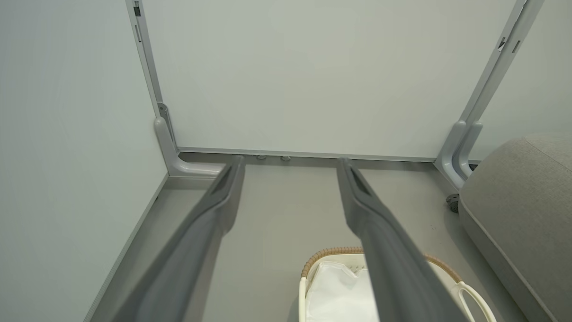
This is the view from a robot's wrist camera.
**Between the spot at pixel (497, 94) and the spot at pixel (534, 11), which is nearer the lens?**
the spot at pixel (534, 11)

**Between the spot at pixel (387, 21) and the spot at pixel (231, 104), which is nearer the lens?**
the spot at pixel (387, 21)

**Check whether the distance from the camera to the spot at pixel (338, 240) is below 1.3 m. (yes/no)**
yes

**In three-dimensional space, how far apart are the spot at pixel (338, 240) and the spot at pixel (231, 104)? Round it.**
0.49 m

